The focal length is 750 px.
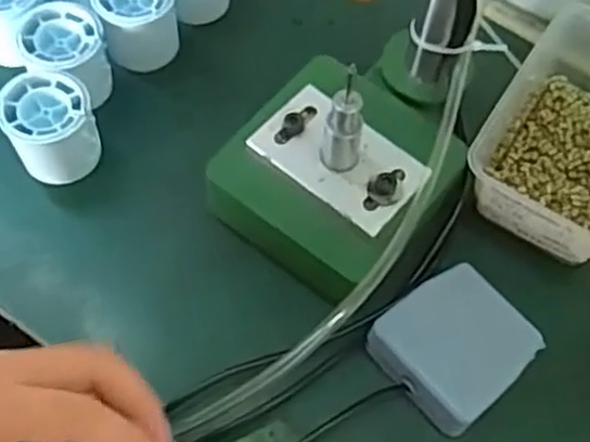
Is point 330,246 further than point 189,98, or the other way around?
point 189,98

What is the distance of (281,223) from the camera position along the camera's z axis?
0.45 metres

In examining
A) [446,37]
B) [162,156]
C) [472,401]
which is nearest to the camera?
[472,401]

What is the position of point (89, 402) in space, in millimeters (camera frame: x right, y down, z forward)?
(-92, 81, 339)

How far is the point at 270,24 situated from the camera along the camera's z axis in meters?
0.59

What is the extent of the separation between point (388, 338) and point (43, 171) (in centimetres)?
24.8

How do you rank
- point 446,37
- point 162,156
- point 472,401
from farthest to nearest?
point 162,156 > point 446,37 > point 472,401

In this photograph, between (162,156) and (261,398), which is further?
(162,156)

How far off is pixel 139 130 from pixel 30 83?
0.253 ft

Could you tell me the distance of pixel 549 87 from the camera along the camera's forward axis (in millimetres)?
551

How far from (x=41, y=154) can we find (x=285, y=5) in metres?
0.23

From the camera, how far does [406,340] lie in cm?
43.4

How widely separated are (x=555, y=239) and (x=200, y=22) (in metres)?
0.31

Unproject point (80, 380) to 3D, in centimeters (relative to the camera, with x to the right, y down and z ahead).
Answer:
(-9.8, 7.3, 34.8)

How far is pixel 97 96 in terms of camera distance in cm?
52.9

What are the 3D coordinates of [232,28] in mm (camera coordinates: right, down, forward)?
(-47, -147, 590)

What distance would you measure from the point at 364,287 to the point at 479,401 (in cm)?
9.3

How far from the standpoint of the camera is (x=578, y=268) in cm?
48.8

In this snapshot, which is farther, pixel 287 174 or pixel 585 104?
pixel 585 104

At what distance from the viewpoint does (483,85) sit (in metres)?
0.51

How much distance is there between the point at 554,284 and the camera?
1.599 feet

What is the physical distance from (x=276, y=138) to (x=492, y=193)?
0.14 metres

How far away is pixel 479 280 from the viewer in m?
0.46
